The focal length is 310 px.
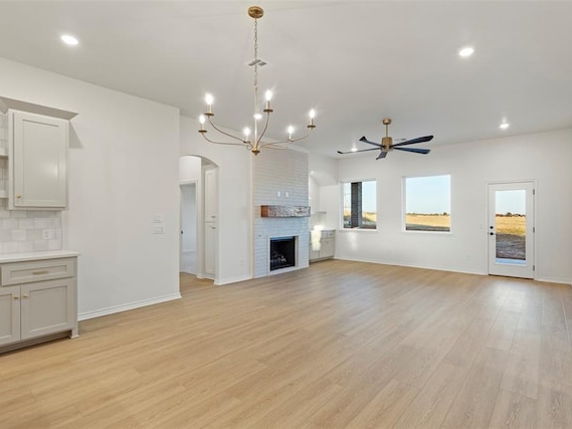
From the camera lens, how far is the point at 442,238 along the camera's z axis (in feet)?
24.1

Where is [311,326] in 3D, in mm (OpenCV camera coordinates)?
(308, 1354, 3744)

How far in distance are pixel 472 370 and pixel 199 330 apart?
2.83 m

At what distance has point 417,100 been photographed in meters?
4.52

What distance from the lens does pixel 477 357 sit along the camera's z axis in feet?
9.48

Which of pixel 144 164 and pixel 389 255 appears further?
pixel 389 255

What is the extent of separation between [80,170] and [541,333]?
589cm

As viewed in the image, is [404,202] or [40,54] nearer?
[40,54]

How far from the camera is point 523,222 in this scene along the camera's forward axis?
6.36m

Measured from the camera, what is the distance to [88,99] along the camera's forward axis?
13.5 feet

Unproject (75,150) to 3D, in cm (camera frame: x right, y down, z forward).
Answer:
(-266, -81, 400)

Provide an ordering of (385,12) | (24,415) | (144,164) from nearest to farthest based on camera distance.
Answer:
(24,415) → (385,12) → (144,164)

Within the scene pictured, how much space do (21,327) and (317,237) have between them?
260 inches

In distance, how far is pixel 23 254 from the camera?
3.33 meters

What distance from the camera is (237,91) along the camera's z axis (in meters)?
4.30

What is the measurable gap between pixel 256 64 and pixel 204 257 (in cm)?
454

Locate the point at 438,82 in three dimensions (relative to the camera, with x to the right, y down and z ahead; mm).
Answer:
(1951, -1678, 3891)

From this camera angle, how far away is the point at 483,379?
8.20 ft

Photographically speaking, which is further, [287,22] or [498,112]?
[498,112]

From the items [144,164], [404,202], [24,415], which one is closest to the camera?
[24,415]

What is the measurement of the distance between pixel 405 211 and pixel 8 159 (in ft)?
25.3

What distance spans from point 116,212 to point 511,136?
762 centimetres

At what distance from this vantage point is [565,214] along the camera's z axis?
5862 mm
